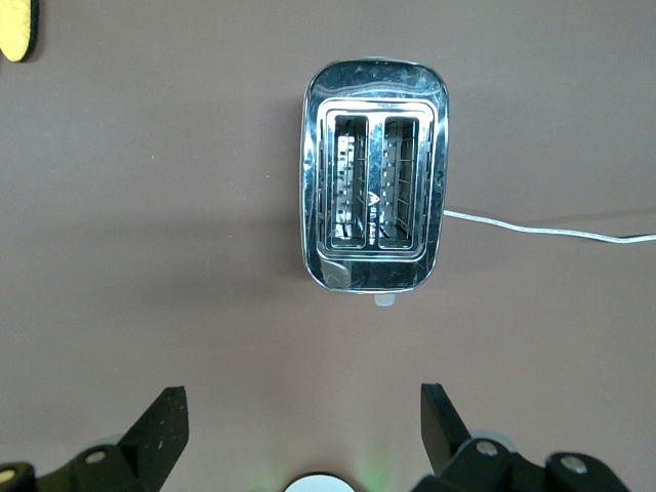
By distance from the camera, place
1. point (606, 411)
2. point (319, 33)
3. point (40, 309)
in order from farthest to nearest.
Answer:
point (606, 411)
point (40, 309)
point (319, 33)

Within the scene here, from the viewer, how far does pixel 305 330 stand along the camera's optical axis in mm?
651

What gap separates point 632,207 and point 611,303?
158 millimetres

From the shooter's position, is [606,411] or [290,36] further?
[606,411]

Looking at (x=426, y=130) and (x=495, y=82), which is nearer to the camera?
(x=426, y=130)

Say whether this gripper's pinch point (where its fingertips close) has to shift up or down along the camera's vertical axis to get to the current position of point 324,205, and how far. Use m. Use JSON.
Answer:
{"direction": "up", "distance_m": 0.105}

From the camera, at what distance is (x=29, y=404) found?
675 millimetres

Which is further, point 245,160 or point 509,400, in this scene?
point 509,400

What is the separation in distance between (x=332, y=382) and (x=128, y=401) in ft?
1.156

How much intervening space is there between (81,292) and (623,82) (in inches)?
34.82

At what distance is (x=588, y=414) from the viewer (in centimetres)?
68.7

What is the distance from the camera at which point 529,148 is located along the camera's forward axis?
589 mm

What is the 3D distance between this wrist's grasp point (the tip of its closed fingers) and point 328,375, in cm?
52.9

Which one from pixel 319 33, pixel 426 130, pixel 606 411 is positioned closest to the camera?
pixel 426 130

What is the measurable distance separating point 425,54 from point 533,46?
0.504 ft

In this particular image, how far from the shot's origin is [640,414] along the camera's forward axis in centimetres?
68.7

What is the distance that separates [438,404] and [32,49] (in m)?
0.706

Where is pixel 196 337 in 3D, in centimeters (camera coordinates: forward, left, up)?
(65.2, 22.1, -14.9)

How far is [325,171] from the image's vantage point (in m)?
0.420

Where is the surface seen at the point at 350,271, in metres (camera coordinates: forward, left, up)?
(0.440, -0.022, -0.026)

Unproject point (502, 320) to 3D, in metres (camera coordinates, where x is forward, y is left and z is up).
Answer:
(0.648, -0.283, -0.119)

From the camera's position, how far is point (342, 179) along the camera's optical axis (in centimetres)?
47.2

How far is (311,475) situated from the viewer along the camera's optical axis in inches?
27.95

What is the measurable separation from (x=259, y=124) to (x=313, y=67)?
0.366 feet

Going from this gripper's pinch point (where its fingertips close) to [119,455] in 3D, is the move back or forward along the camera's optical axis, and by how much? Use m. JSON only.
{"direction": "back", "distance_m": 0.057}

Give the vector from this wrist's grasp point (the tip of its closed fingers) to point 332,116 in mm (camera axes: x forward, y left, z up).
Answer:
(242, -13, 194)

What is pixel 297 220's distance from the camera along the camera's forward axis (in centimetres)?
61.2
